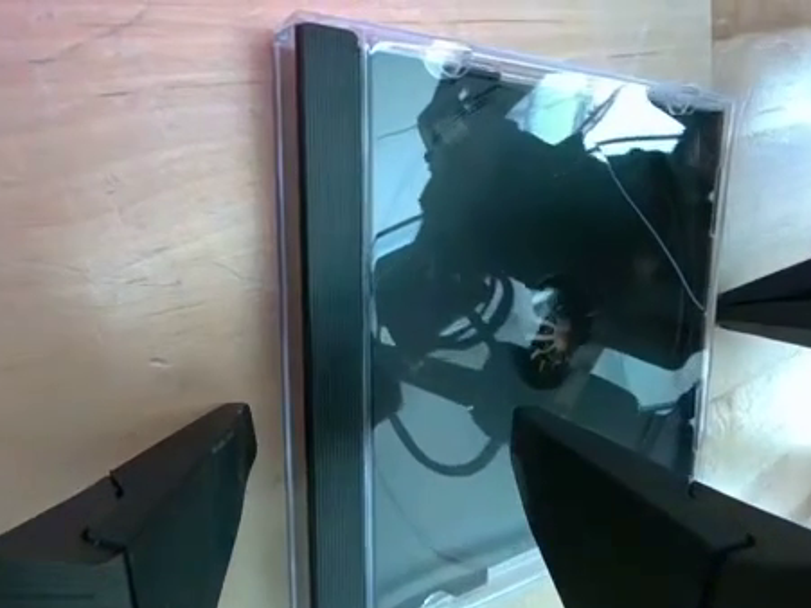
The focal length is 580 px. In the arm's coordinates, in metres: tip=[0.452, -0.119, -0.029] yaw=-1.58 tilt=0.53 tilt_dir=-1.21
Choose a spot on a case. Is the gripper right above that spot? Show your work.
Case: pixel (504, 324)
Going straight down, the gripper lands at: (354, 415)
Gap right in the image: about 0.041 m
Gap up in the image: about 0.015 m
Image right, in the arm's axes = (cos(yaw), sin(yaw)) = (cos(-1.58), sin(-1.58)) = (-0.009, -1.000)
Image up, in the arm's axes = (-sin(yaw), cos(yaw)) = (1.000, -0.009)
Move = gap right * image right + gap up * image up = 0.041 * (-0.009, -1.000) + 0.015 * (1.000, -0.009) = (0.015, -0.041) m
New position = tip + move = (0.452, -0.119) + (0.015, -0.041) = (0.467, -0.160) m
Distance to move = sqrt(0.015^2 + (-0.041)^2) = 0.044 m
Lined up (within 0.02 m)? 0.044 >= 0.02, so no
